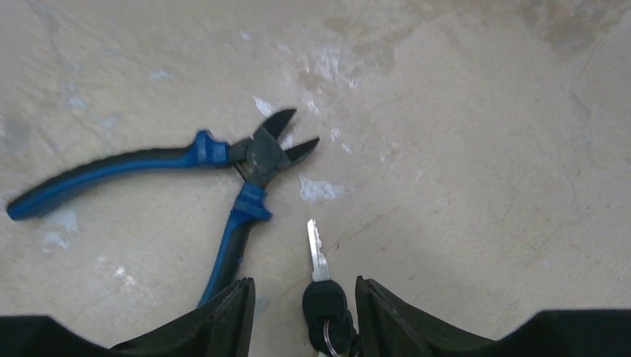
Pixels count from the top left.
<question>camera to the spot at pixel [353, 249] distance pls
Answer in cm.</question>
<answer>Somewhere near 18.8 cm.</answer>
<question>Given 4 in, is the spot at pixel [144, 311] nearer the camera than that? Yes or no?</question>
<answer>yes</answer>
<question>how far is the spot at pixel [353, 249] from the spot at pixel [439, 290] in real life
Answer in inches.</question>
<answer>About 2.1 in, straight-line.</answer>
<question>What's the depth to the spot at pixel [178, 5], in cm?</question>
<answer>Somewhere near 18.6 cm.</answer>
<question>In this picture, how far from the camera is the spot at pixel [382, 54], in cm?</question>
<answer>Its depth is about 19.2 cm.</answer>
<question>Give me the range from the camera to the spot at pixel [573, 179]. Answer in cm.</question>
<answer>About 19.7 cm.</answer>
